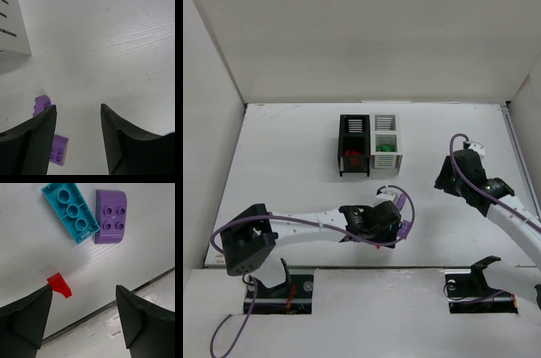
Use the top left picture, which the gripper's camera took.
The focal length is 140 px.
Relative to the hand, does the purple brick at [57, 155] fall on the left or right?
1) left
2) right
1) left

